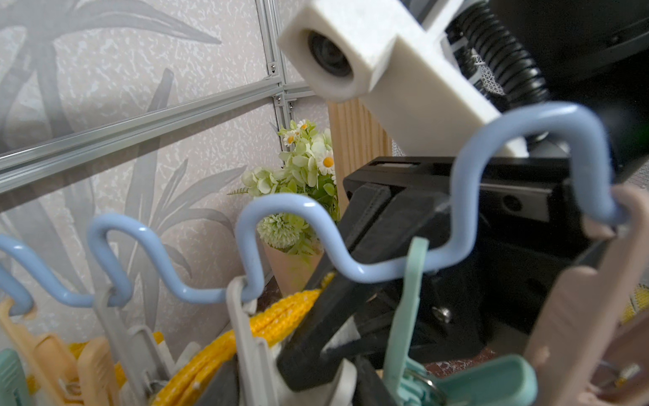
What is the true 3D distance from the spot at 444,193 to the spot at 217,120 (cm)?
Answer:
51.3 cm
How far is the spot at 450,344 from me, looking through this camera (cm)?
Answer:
11.3 cm
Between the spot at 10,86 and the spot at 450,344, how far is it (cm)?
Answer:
43.8 cm
